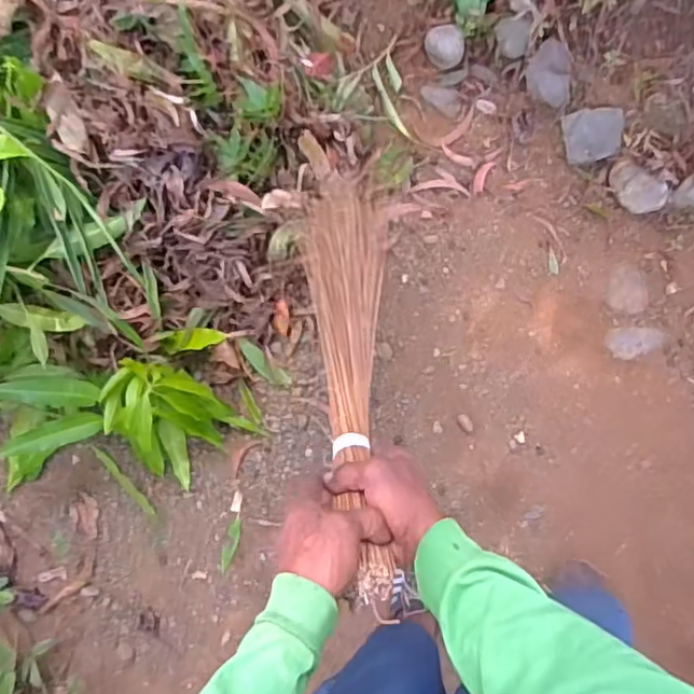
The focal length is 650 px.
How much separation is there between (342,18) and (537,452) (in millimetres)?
870

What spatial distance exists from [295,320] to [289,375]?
0.108m

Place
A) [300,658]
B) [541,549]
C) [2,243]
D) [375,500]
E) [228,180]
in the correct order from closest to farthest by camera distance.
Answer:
[300,658] < [375,500] < [2,243] < [228,180] < [541,549]

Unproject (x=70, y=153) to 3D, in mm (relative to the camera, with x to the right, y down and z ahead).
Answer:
(-419, -287, 1026)

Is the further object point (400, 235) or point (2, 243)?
point (400, 235)

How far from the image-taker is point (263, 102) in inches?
41.26

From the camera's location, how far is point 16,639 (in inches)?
50.26

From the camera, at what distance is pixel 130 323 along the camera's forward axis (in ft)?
3.774

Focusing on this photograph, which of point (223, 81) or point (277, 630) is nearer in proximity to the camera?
point (277, 630)

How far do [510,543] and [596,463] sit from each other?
223mm

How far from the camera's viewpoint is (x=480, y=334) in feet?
4.043

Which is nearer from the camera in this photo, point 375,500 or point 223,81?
point 375,500

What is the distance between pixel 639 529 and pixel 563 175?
2.229 ft

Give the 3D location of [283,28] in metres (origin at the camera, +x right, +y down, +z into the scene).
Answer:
(-0.106, -0.531, 1.158)

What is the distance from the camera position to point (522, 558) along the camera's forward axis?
1231mm

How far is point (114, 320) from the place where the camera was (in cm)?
111.7

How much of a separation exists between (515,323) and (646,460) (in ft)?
1.173

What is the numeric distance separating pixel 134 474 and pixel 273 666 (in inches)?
36.91

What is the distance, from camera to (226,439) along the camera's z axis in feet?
4.149

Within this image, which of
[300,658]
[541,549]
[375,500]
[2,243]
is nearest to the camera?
[300,658]

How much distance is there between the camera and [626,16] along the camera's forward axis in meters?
1.095

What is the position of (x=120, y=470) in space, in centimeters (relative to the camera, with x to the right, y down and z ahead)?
(-44.7, 25.0, 127.4)

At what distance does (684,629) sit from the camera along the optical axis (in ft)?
3.882
